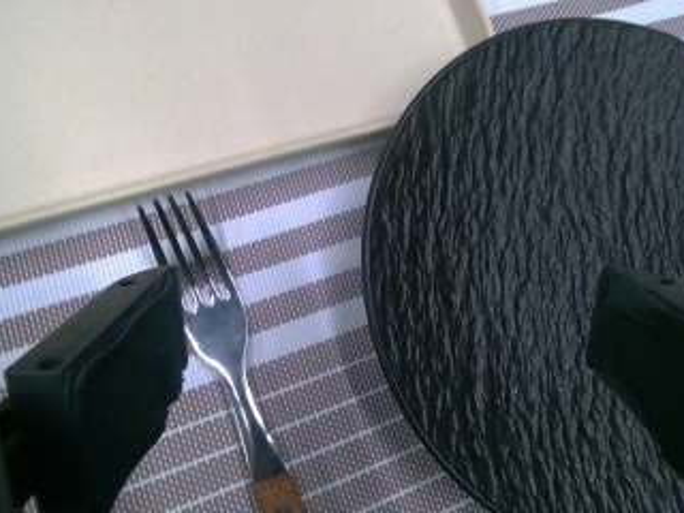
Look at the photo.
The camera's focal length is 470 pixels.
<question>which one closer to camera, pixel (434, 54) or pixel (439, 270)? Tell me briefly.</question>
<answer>Pixel (439, 270), by the look of it.</answer>
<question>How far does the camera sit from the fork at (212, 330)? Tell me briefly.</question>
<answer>Maybe 0.172 m.</answer>
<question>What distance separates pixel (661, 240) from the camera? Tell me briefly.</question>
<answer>0.198 m, roughly.</answer>
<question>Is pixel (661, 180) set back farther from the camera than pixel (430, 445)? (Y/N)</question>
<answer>Y.</answer>
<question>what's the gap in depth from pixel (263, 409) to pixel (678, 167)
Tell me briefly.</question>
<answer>About 0.029 m.</answer>
